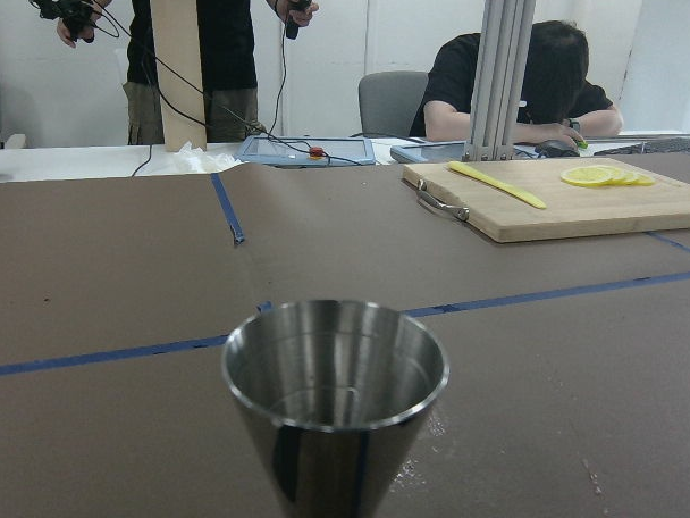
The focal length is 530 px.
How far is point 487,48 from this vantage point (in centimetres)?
70.9

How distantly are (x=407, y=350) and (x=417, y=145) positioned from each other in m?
1.157

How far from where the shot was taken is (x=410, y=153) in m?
1.168

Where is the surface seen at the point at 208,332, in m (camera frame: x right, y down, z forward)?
(-0.088, 0.047, 0.338)

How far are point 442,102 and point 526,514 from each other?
1361mm

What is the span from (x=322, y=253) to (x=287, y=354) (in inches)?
12.90

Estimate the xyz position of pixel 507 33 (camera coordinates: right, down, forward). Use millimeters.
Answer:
(216, -300, 706)

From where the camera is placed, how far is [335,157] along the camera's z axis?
1.076m

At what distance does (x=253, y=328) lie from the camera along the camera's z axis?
0.415 ft

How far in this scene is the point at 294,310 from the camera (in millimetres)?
132

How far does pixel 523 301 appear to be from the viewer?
39.3 cm

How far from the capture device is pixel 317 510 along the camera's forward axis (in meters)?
0.121

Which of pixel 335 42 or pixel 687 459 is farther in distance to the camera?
pixel 335 42

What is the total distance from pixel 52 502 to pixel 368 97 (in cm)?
184.9

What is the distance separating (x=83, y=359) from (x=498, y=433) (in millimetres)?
235

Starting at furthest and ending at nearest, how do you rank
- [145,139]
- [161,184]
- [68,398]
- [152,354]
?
[145,139]
[161,184]
[152,354]
[68,398]

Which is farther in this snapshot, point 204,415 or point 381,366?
point 204,415

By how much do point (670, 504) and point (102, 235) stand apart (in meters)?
0.460

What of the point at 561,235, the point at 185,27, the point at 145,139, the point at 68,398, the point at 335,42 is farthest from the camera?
the point at 335,42

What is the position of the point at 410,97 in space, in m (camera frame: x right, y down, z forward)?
(0.238, -0.591, 1.939)

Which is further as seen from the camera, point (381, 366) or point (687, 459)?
point (687, 459)

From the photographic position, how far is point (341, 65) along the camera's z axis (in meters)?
2.582

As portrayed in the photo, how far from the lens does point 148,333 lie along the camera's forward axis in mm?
334
